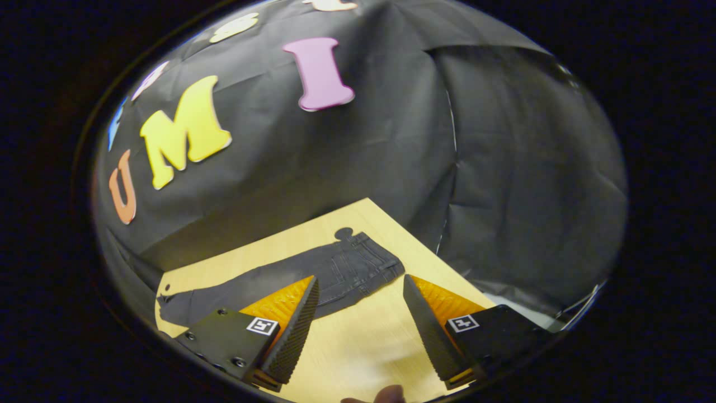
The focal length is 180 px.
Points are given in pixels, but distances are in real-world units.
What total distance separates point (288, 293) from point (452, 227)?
2.709 feet

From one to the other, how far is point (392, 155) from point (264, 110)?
42.3 cm

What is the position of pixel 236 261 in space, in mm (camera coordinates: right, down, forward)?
(-382, 197, 442)

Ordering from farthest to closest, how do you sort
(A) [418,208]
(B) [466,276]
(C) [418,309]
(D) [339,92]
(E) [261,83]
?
(B) [466,276]
(A) [418,208]
(D) [339,92]
(E) [261,83]
(C) [418,309]

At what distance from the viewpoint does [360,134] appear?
1.672ft

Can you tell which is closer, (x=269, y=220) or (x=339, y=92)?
(x=339, y=92)

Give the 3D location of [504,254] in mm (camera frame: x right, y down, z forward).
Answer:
(700, 267, 625)

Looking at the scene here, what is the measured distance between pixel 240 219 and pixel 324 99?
47.7 centimetres

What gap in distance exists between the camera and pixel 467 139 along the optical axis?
52.6 cm

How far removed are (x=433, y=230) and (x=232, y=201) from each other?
817 mm

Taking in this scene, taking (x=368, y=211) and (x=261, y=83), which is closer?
(x=261, y=83)

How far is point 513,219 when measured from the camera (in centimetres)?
53.9

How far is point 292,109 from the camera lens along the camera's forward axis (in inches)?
14.96

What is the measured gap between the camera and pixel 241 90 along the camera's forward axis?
28.0 cm

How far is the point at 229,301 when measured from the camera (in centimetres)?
28.6

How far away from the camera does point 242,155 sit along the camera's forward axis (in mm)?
394

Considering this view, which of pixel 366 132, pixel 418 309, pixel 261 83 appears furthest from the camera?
pixel 366 132

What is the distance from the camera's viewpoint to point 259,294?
1.002 ft

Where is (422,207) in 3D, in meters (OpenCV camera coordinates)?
(0.238, 0.006, 0.647)

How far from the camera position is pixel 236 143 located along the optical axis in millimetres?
364

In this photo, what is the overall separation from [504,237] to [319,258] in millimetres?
777

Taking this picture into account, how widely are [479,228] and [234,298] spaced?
0.943m

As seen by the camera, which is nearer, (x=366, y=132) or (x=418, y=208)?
(x=366, y=132)
